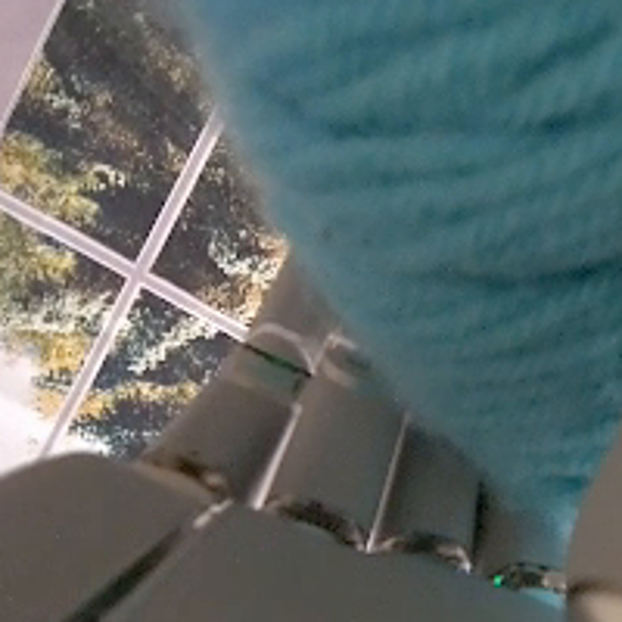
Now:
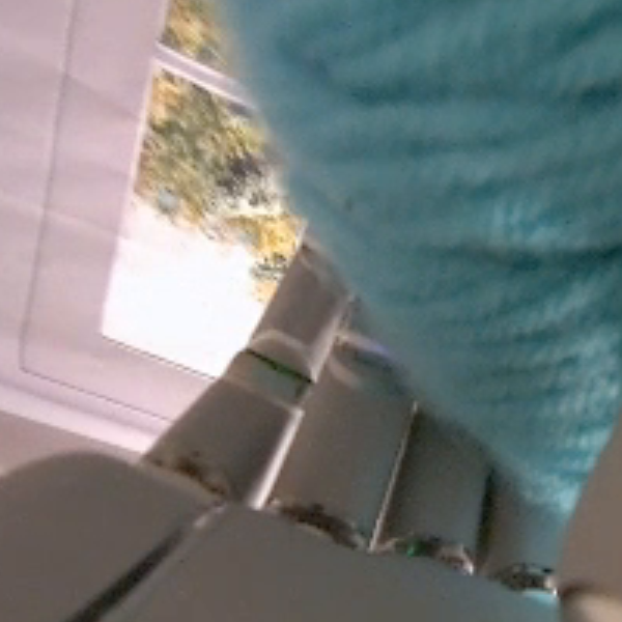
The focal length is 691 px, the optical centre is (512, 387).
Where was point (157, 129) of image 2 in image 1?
out of view
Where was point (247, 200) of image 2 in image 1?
[41, 317]
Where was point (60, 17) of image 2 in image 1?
out of view
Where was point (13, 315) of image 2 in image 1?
out of view
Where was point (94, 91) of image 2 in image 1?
out of view
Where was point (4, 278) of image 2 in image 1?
out of view
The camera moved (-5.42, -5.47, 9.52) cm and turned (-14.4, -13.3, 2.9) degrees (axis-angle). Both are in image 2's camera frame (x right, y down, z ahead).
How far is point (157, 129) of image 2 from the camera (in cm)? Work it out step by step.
Same point in image 1: out of view, so can't triangulate
Estimated depth ≈ 45.3 cm
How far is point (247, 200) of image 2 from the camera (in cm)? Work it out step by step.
Same point in image 1: (41, 317)
Lens distortion: small, but non-square pixels can throw off triangulation
Estimated depth ≈ 48.0 cm
